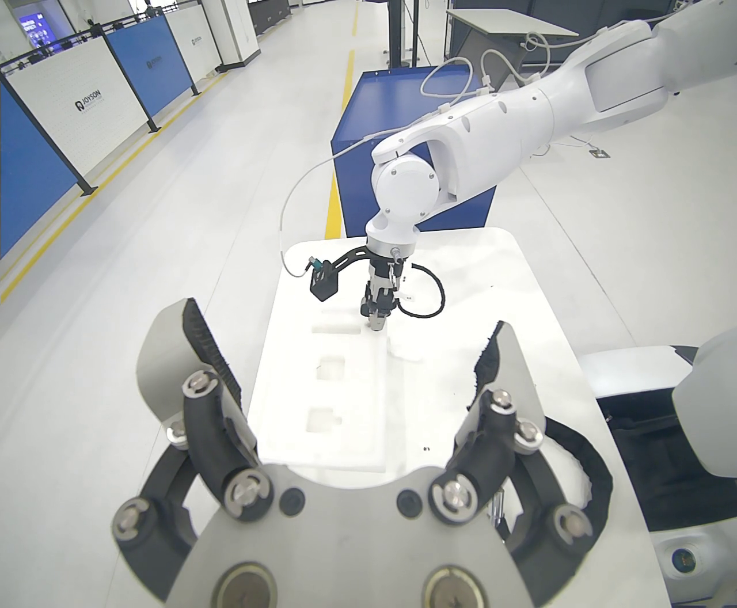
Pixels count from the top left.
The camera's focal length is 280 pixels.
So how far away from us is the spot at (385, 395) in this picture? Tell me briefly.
The spot at (385, 395) lies at roughly 448 mm from the camera.
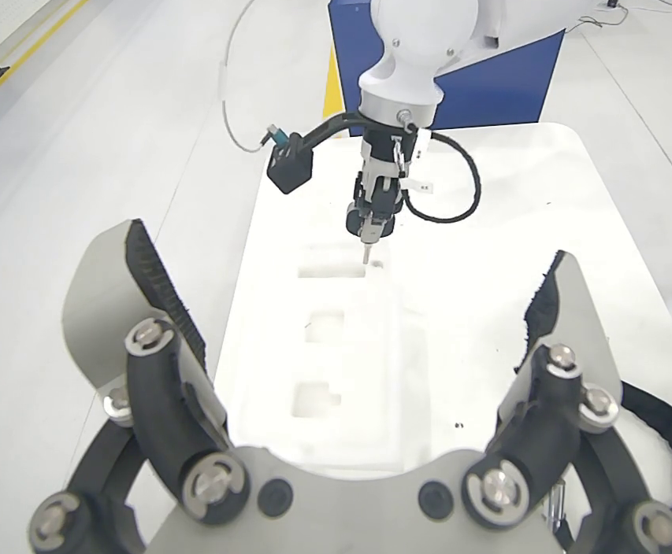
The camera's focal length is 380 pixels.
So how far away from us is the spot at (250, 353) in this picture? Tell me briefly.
The spot at (250, 353) lies at roughly 502 mm from the camera.
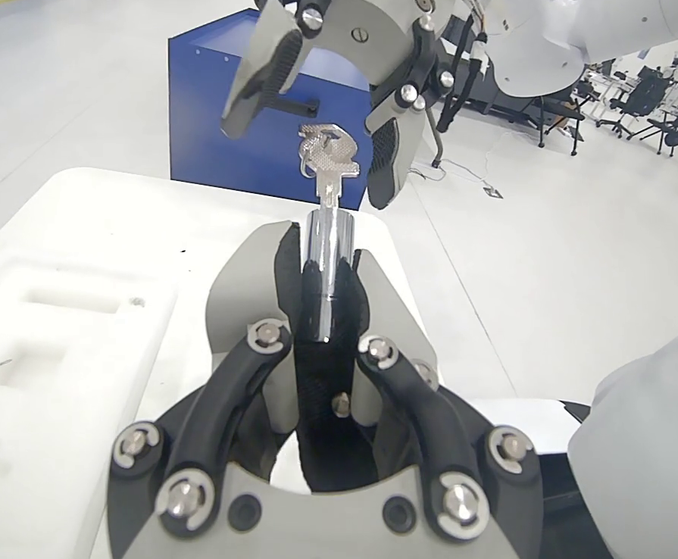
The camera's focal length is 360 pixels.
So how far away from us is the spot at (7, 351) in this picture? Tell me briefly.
The spot at (7, 351) lies at roughly 321 mm from the camera.
